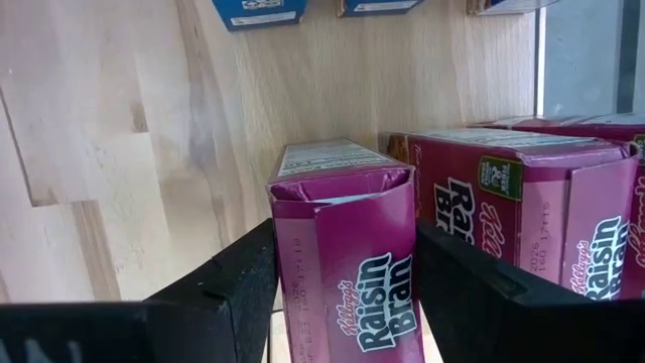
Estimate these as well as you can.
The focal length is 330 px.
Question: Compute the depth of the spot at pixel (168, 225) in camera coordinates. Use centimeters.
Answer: About 24.6 cm

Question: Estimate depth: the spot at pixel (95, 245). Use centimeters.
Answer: About 24.1 cm

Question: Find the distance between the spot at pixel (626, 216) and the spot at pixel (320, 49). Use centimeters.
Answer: About 16.1 cm

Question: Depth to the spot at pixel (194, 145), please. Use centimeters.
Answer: About 23.8 cm

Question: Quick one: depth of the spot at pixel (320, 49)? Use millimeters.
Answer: About 196 mm

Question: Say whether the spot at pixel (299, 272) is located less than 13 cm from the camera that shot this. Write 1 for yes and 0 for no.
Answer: 1

